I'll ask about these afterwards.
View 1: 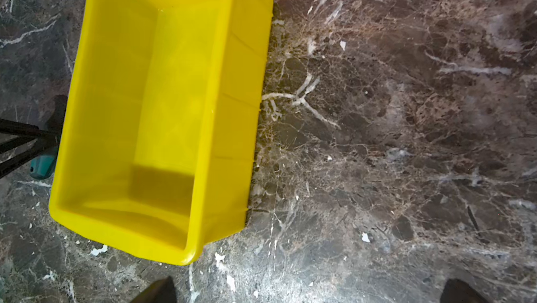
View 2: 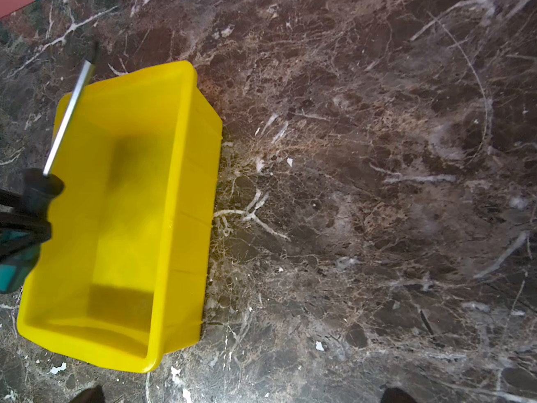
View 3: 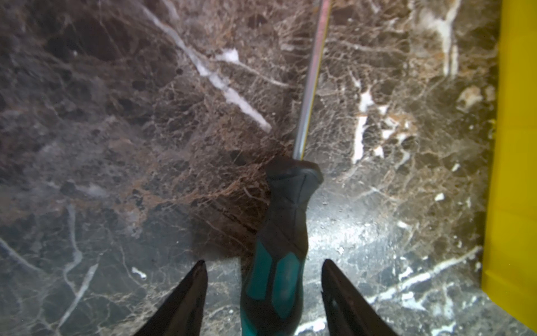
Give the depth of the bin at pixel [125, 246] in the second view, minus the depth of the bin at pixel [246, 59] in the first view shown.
8.7 cm
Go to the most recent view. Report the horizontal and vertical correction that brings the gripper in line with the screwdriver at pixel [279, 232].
0.6 cm to the right, then 2.4 cm up
